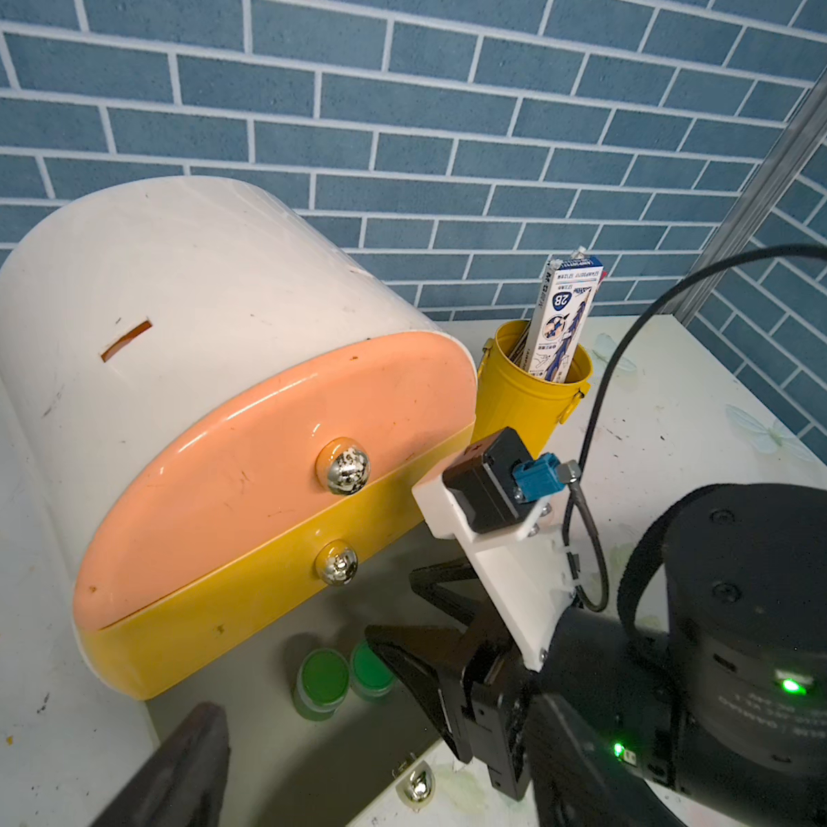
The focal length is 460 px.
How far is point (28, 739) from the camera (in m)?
0.292
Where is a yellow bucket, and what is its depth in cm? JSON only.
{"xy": [528, 403], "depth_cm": 44.5}
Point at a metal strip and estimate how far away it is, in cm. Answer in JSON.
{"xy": [823, 107], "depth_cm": 59.5}
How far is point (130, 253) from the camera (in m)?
0.211
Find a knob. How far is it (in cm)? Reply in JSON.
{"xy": [340, 463], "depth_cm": 19.3}
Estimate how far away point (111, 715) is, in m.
0.307
